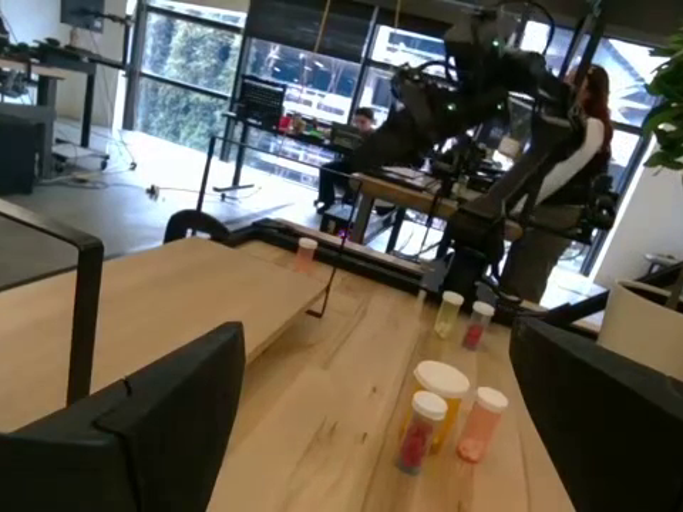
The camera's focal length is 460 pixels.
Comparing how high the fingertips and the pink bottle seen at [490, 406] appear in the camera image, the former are higher.
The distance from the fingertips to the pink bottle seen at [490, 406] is 31.3 cm.
